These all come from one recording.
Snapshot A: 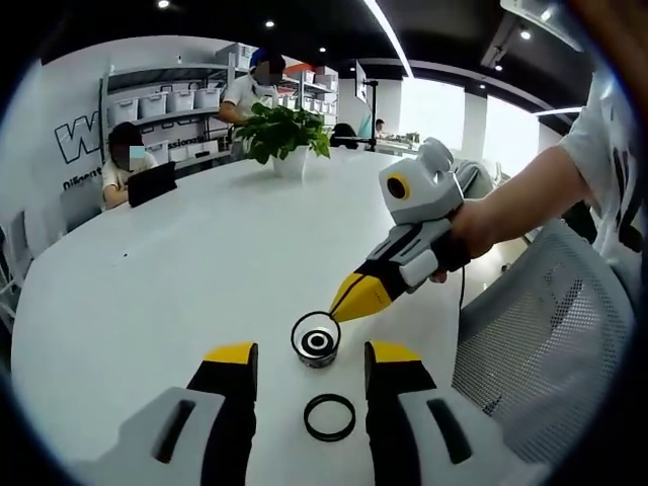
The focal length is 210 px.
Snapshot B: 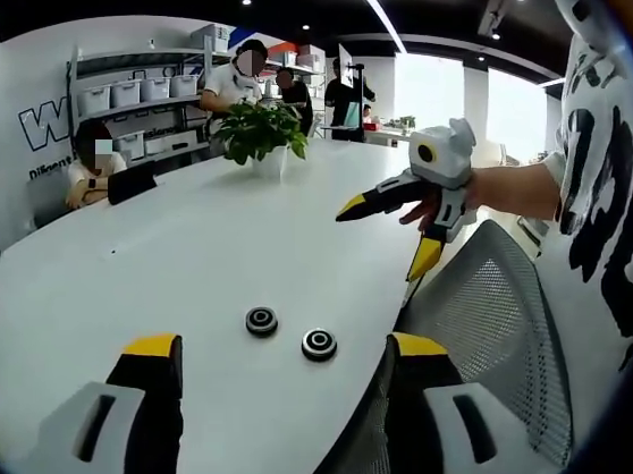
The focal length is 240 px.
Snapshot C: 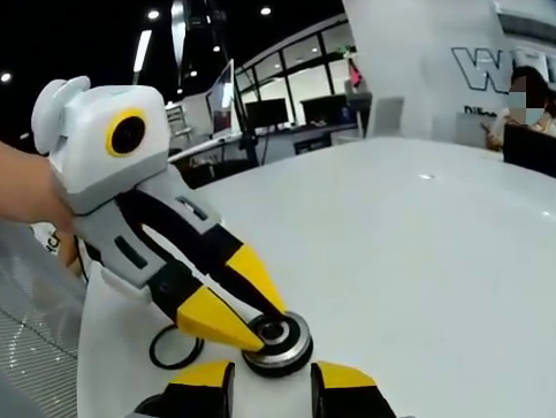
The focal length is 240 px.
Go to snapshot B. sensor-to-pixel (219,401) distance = 20.8 centimetres
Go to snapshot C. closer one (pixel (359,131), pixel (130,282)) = pixel (130,282)
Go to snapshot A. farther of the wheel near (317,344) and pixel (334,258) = pixel (334,258)
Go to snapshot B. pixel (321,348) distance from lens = 27.0 centimetres
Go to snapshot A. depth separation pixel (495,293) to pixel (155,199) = 44.4 centimetres
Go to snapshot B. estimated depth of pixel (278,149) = 87.1 centimetres
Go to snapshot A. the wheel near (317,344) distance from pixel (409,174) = 18.6 centimetres
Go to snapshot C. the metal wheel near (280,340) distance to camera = 12.0 centimetres
